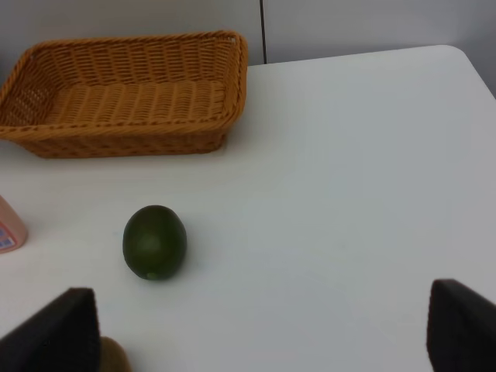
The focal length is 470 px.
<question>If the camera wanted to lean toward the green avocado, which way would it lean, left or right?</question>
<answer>left</answer>
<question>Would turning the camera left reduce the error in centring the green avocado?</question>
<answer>yes</answer>
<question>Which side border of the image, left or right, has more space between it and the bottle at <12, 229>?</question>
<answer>right</answer>
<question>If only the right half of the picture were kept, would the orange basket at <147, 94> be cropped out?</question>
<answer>yes</answer>
